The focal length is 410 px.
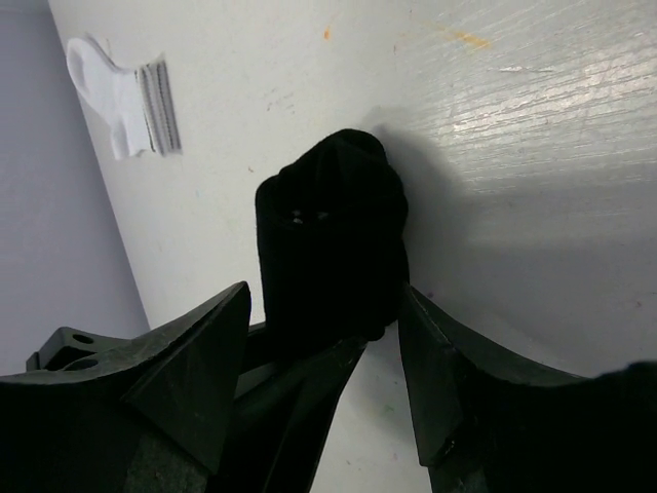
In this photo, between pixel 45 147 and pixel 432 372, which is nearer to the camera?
pixel 432 372

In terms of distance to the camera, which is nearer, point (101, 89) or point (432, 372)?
point (432, 372)

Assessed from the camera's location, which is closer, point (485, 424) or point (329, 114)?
point (485, 424)

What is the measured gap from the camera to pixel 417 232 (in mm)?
164

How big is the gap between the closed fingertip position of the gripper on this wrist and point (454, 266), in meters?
0.052

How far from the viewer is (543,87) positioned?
113mm

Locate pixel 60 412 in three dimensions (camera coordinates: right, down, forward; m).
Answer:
(-0.034, 0.021, 0.049)

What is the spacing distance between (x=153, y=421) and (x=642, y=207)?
123 mm

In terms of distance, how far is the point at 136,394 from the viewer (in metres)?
0.066

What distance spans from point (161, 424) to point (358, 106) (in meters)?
0.139

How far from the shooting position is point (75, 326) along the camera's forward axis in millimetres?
650

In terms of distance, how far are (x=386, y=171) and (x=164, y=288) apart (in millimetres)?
460

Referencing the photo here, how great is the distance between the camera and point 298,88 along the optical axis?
0.649 ft

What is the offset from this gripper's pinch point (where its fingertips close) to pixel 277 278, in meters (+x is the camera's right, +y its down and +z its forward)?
(-0.018, -0.005, 0.009)

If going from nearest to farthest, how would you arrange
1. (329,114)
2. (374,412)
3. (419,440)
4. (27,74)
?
(419,440) < (329,114) < (374,412) < (27,74)

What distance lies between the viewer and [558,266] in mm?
123

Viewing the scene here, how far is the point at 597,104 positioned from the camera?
0.104 m

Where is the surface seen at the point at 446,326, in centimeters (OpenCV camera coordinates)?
(2.7, 2.0, 10.0)

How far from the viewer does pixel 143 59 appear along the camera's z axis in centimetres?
35.2

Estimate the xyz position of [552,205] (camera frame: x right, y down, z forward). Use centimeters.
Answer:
(6.5, -1.2, 12.0)

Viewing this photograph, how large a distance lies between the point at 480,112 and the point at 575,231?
0.047 metres

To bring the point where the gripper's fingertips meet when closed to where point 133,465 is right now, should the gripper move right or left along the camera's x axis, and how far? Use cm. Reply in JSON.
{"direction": "left", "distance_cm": 3.0}

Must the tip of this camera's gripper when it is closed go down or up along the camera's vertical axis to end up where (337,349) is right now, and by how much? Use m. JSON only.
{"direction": "down", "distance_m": 0.028}

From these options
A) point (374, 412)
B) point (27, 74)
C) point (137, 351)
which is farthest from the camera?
point (27, 74)

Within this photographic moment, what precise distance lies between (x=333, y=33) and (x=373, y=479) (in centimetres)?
24.6

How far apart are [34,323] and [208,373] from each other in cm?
68.1

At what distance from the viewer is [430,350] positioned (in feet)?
0.305
